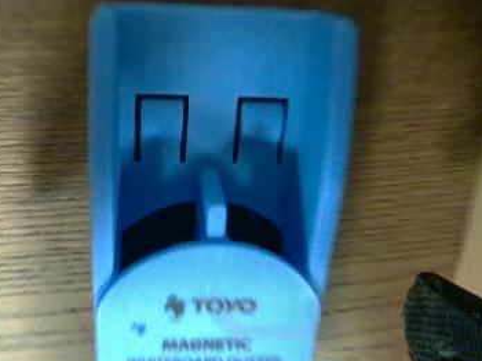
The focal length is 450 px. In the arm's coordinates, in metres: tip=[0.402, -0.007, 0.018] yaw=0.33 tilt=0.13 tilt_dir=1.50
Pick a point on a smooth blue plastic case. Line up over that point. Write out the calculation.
Smooth blue plastic case: pixel (221, 83)
Where the gripper would land: (185, 294)
Offset right in the picture ≈ 0.008 m
Offset up in the picture ≈ 0.042 m
Picture right, in the arm's axes = (cos(yaw), sin(yaw)) = (cos(0.33), sin(0.33)) = (0.946, 0.324)
Picture up, in the arm's axes = (-sin(yaw), cos(yaw)) = (-0.324, 0.946)
Move = offset right × picture right + offset up × picture up = 0.008 × (0.946, 0.324) + 0.042 × (-0.324, 0.946) = (-0.006, 0.042) m
New position = tip + move = (0.402, -0.007) + (-0.006, 0.042) = (0.396, 0.035) m
Distance to move = √((-0.006)² + 0.042²) = 0.042 m
Lined up before the move (within 0.02 m)? 0.042 ≥ 0.02, so no
